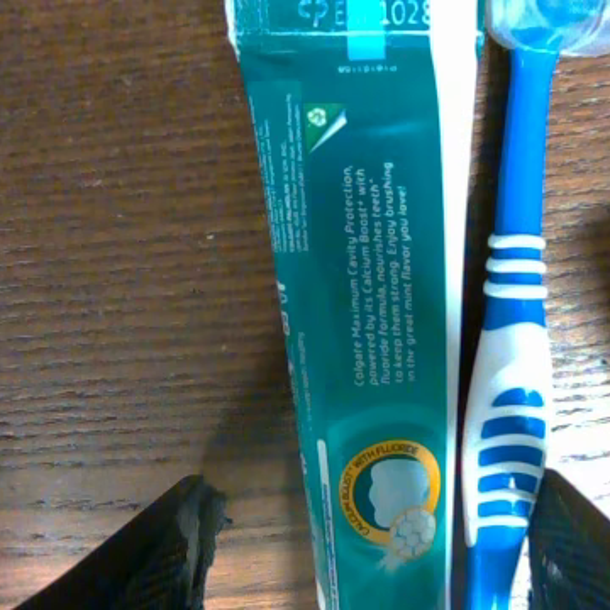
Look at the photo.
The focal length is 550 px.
Suppose the blue toothbrush seen at [546, 27] gets carried past the toothpaste tube seen at [358, 66] to its far side. Would it go right or left across the image?
a: right b: left
-> b
Which way, leftward or rightward in the camera's view, must the blue toothbrush seen at [546, 27] be slid to knock into the toothpaste tube seen at [358, 66]?
a: leftward b: rightward
-> a
